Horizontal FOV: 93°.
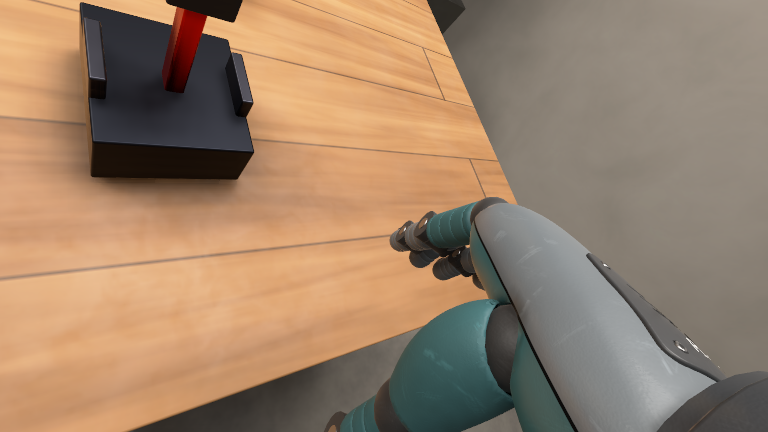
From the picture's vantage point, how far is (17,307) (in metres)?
0.227

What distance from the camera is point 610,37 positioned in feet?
5.745

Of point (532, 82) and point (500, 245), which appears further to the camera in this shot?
point (532, 82)

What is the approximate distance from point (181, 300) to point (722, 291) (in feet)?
6.455

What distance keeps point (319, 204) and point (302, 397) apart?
86.7 cm

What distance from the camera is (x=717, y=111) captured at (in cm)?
147.9

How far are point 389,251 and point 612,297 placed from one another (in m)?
0.346

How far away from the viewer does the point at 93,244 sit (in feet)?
0.862

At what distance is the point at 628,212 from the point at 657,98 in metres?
0.517

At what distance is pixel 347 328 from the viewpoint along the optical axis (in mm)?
354

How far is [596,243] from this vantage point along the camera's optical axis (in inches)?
72.49

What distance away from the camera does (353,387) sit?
116.1cm

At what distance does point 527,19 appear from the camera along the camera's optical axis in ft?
6.738

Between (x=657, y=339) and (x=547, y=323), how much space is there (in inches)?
0.81

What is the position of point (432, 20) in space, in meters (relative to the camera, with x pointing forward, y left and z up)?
(0.766, -0.101, 0.407)

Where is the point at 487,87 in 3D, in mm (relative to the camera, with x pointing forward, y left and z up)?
(2266, -638, 792)

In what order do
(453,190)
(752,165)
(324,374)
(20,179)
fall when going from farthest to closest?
(752,165)
(324,374)
(453,190)
(20,179)

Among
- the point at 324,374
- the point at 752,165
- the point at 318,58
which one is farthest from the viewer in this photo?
the point at 752,165

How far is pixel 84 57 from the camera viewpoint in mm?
262

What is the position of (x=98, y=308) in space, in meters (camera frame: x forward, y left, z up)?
(0.249, 0.194, -0.063)

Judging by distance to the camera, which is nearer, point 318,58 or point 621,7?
point 318,58

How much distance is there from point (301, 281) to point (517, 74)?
2.147 metres

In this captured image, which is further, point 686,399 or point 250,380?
point 250,380
